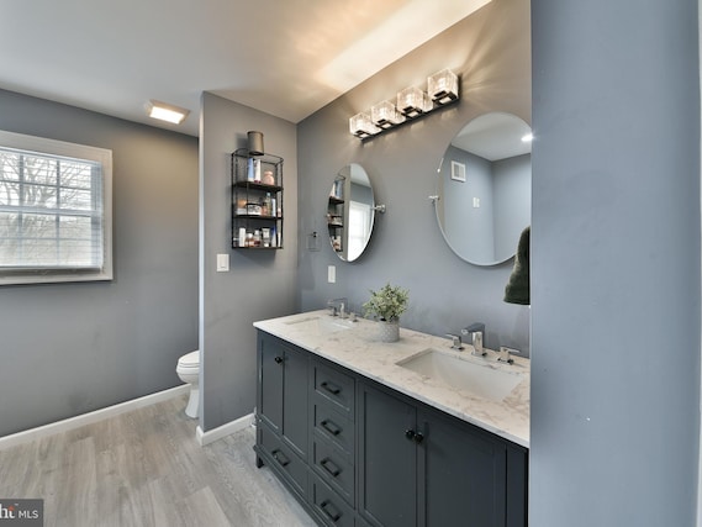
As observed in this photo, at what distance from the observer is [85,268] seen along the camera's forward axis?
2.30 m

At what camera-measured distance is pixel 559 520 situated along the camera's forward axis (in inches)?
18.9

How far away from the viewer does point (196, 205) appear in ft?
9.33

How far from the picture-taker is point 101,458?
6.31 ft

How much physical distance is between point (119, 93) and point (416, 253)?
2.36m

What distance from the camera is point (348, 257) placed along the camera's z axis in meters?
2.07

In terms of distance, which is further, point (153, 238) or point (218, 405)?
point (153, 238)

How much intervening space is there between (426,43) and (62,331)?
3.17 m

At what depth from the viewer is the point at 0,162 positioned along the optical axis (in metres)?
2.00

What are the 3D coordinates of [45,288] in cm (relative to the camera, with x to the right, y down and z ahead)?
(-224, 18, 217)

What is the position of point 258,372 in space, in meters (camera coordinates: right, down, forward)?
(-0.58, 0.68, 1.86)

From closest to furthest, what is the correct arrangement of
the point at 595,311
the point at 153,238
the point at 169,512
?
the point at 595,311, the point at 169,512, the point at 153,238

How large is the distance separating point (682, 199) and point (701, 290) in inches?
4.5

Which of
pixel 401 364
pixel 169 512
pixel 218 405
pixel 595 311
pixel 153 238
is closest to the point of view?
pixel 595 311

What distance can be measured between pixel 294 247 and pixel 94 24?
174cm

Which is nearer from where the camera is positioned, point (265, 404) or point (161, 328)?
point (265, 404)

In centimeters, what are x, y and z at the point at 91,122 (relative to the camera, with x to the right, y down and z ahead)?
(-203, -110, 233)

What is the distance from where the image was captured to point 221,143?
2158 millimetres

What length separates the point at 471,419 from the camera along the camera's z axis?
84 centimetres

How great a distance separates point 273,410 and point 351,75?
214 cm

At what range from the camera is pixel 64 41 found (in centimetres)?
160

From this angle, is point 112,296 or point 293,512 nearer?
point 293,512

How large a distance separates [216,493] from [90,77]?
2658mm
